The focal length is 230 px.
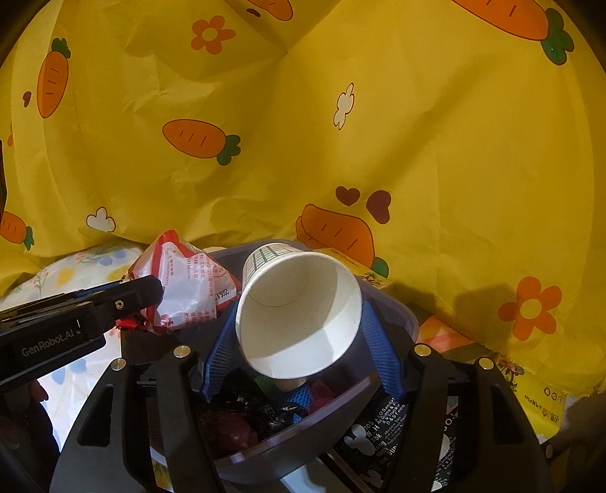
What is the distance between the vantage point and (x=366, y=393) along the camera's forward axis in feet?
0.433

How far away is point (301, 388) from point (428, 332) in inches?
8.06

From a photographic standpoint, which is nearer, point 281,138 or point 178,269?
point 178,269

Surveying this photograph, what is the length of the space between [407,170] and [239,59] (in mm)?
368

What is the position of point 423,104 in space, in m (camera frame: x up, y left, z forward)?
(0.160, -0.136, 0.198)

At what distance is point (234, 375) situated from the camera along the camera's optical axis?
0.267 metres

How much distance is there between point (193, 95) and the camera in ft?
1.132

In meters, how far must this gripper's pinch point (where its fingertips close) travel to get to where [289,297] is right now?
0.016

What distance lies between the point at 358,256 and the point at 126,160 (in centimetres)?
48.0

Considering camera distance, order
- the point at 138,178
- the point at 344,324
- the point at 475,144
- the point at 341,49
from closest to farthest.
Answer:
1. the point at 344,324
2. the point at 475,144
3. the point at 341,49
4. the point at 138,178

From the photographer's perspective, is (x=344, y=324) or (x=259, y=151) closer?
(x=344, y=324)

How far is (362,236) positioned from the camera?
14.51 inches

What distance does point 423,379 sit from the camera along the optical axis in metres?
0.060

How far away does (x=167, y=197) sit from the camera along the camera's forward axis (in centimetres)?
42.1

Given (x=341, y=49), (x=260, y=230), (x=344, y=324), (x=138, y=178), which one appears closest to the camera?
(x=344, y=324)

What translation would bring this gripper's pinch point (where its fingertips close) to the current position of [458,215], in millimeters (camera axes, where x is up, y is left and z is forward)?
(74, -178, 93)

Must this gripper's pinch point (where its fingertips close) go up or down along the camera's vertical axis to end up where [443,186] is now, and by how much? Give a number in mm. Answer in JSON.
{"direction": "up", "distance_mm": 108}

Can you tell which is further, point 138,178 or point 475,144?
point 138,178

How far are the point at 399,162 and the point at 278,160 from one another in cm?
26.6

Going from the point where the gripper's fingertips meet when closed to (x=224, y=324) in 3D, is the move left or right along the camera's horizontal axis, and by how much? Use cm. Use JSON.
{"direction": "left", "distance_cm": 3.4}

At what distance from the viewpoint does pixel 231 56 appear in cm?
31.6

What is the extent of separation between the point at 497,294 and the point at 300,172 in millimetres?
367

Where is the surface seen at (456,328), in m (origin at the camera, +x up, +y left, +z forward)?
(-0.108, -0.208, 0.250)

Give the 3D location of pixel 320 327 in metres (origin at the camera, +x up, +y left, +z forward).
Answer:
(-0.046, -0.011, 0.129)

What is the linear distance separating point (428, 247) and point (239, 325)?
26.3cm

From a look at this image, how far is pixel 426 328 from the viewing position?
260mm

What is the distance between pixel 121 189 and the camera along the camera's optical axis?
13.52 inches
